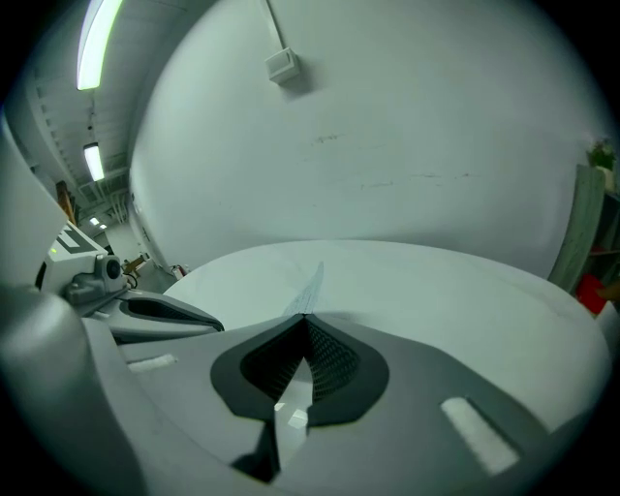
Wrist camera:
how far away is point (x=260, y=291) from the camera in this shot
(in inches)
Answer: 13.0 inches
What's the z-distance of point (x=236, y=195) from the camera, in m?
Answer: 0.574 meters
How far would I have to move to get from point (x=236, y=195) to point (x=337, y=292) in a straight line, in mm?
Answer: 564 millimeters
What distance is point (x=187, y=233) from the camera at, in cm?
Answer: 98.1 centimeters
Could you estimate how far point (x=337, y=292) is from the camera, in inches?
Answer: 10.9 inches
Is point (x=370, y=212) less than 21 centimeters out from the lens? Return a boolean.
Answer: false
